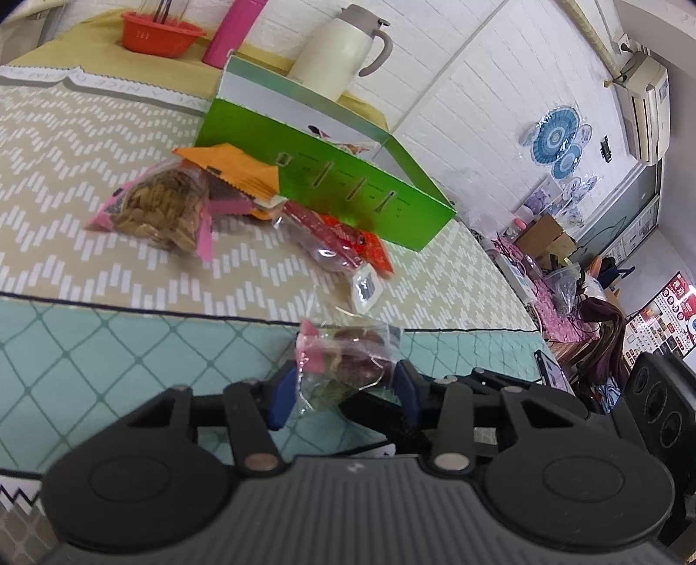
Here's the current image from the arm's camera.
[request] Tell me the distance from the camera to the point at column 93, row 347. Answer in centimeters.
[reply] 10.5 centimeters.
[request] What's the distance from my viewpoint to the point at column 122, row 329? Answer in centimeters.
[reply] 12.0 centimeters.
[request] What's the depth to the point at column 479, row 24? Answer in centimeters.
[reply] 63.3 centimeters.
[request] Who's farther from the camera here, the point at column 590, row 314 or the point at column 582, row 142?
[reply] The point at column 590, row 314.
[request] camera to the point at column 260, row 60 distance pls
Answer in centimeters.
[reply] 56.5 centimeters.
[request] Under 48 centimeters from the camera, the point at column 482, row 77?
[reply] No.
